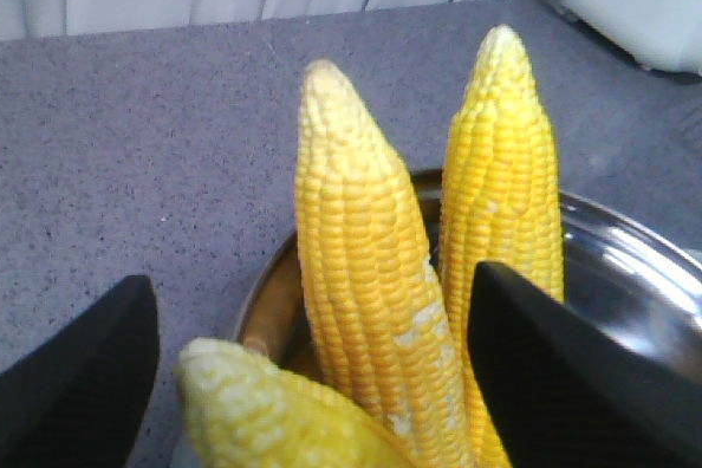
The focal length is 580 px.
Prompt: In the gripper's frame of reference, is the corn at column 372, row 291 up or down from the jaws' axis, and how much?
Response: 33 millimeters down

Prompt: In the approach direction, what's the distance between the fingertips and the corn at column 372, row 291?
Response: 53 millimeters

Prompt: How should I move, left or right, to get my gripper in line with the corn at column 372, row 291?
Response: right

